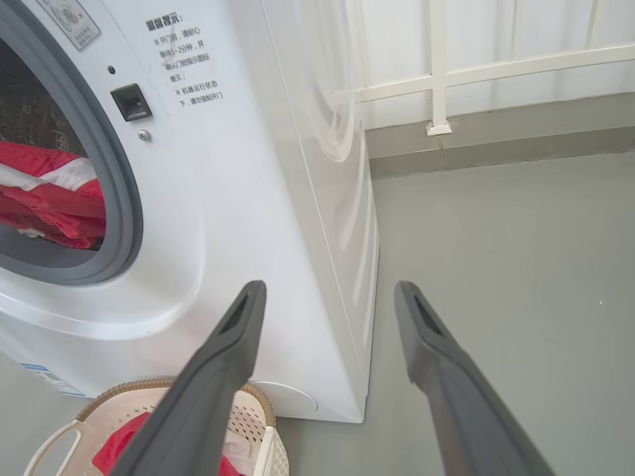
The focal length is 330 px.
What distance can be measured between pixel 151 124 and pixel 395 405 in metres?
0.465

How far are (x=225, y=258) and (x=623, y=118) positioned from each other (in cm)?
113.9

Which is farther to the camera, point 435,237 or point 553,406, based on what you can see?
point 435,237

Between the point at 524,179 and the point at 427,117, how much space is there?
0.408m

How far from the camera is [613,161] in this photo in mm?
840

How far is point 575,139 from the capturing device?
34.93 inches

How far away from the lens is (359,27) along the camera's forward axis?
0.993 meters

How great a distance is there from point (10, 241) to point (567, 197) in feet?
3.424

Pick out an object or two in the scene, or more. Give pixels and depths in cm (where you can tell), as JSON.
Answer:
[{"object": "white railing", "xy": [439, 73], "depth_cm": 98.9}, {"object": "basket", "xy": [105, 424]}]

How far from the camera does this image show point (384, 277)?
2.264 feet

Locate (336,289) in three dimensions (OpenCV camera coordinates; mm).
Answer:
(19, 54, 336)

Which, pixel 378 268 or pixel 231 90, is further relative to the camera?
pixel 378 268

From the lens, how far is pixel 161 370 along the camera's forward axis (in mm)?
433

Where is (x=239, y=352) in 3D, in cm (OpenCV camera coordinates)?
(-2.0, 2.9, 8.1)

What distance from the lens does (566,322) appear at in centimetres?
50.8

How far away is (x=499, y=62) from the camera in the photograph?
99.0 centimetres

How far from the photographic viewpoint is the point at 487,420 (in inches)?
2.29

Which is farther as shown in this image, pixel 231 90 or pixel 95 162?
pixel 95 162
